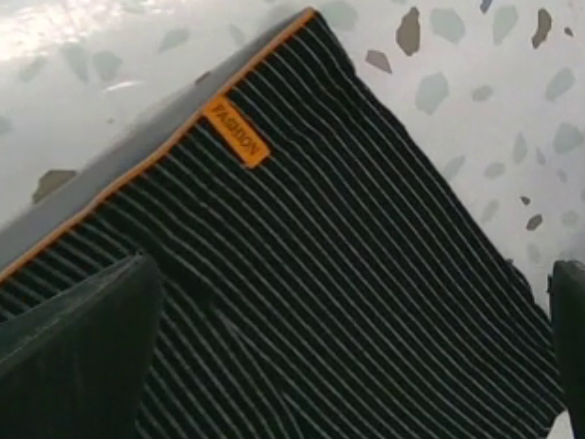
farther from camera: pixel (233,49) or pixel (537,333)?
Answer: Pixel (537,333)
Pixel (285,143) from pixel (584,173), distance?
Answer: 16 centimetres
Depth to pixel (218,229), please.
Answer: 28 centimetres
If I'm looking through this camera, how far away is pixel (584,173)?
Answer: 35 centimetres
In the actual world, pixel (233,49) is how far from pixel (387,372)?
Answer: 15 centimetres
